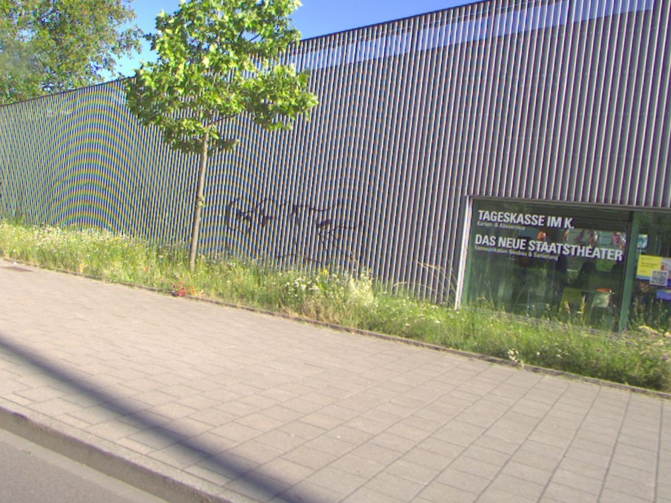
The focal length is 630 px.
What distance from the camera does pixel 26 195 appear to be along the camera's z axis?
2509 cm

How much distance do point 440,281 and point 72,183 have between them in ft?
50.3

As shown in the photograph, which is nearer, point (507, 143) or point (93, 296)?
point (93, 296)

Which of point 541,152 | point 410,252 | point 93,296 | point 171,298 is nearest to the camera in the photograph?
point 93,296

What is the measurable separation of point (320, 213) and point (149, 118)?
260 inches

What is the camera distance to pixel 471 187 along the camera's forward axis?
603 inches

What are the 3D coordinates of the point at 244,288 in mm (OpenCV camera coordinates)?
(-1703, 648, 11533)

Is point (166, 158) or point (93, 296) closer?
point (93, 296)

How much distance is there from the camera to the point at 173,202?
2059 cm

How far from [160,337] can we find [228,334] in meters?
0.95

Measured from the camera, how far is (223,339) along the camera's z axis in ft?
24.6

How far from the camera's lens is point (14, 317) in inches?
288

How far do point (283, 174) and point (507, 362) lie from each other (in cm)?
1145

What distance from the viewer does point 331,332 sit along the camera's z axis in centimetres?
886

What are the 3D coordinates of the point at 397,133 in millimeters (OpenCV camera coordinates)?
(1580, -2956, 16378)

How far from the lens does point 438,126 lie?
51.8 ft

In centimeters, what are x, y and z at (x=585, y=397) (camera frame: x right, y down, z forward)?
(261, 148, 683)

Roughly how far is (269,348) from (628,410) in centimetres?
380

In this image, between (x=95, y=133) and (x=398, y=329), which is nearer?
(x=398, y=329)

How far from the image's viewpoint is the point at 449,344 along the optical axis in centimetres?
859

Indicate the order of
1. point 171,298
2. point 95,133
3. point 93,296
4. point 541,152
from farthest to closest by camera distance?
point 95,133 > point 541,152 > point 171,298 > point 93,296

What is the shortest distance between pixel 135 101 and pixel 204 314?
5027mm

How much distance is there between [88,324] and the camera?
289 inches
